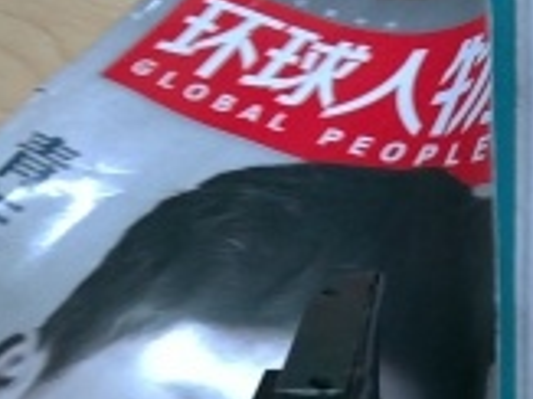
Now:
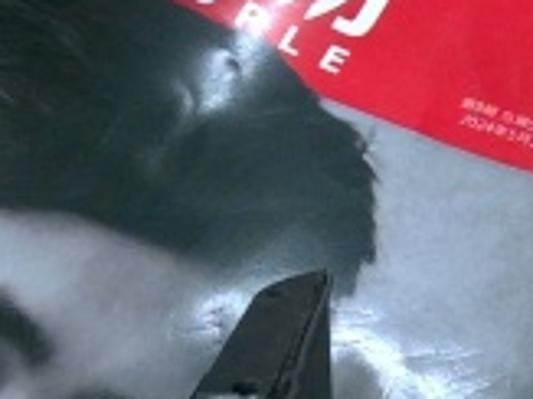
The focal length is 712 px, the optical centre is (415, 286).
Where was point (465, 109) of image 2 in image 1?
hidden
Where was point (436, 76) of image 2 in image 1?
hidden
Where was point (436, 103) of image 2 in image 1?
hidden
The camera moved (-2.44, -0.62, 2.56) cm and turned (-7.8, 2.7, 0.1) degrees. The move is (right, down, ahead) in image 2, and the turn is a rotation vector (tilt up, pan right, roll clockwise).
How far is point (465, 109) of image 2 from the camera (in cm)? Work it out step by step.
Same point in image 1: hidden, so can't triangulate
Depth: about 11.7 cm
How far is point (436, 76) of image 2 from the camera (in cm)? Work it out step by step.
Same point in image 1: hidden, so can't triangulate
Depth: about 13.2 cm
